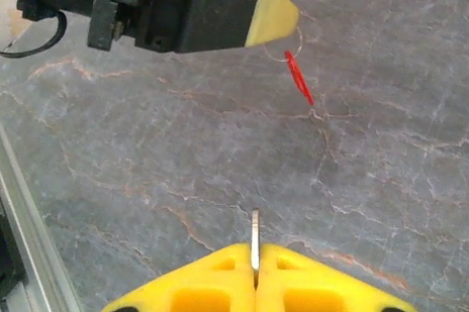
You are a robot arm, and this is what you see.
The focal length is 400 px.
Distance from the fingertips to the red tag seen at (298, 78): 23 cm.
